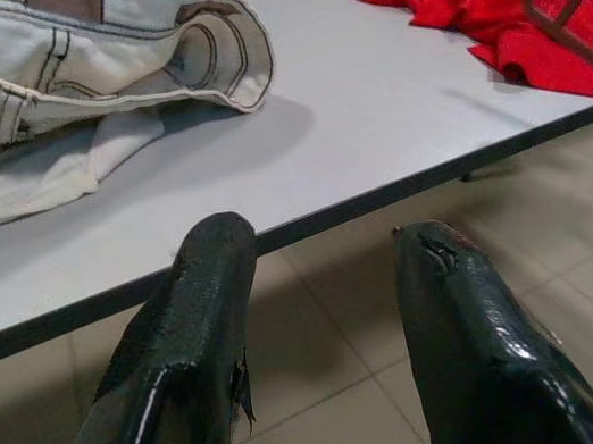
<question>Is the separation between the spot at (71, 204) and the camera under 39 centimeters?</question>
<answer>yes</answer>
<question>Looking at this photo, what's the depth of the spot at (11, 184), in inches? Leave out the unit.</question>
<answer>10.6</answer>
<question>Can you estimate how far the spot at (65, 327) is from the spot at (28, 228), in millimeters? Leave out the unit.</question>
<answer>72</answer>
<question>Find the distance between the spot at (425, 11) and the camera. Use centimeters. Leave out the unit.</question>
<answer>49.8</answer>
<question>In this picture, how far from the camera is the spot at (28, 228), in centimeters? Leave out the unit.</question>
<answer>25.2</answer>
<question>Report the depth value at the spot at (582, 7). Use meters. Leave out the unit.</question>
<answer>0.411</answer>
